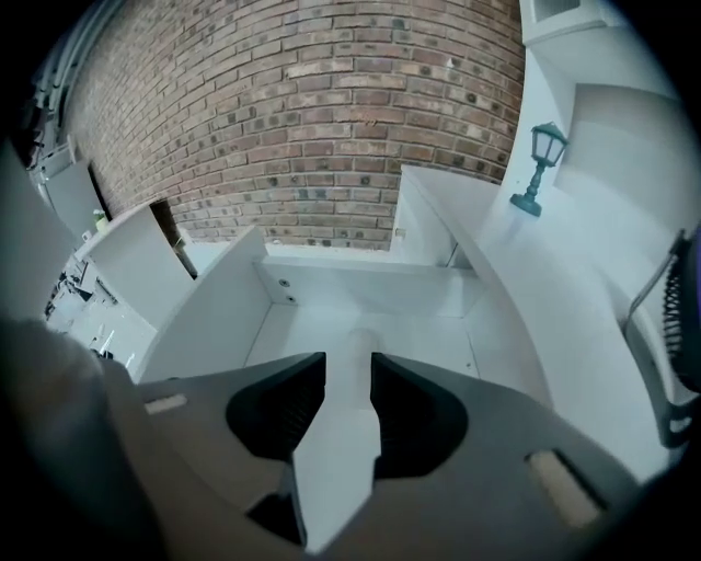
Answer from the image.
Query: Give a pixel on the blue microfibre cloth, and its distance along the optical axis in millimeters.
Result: There isn't a blue microfibre cloth in this view.
Query: Quick one: depth of the drawer at (330, 288)? Reply in plain English.
Result: About 189 millimeters from the camera.
Query: I need to know if point (443, 325) is closer than 130 millimeters to the camera. Reply YES or NO.
Result: NO
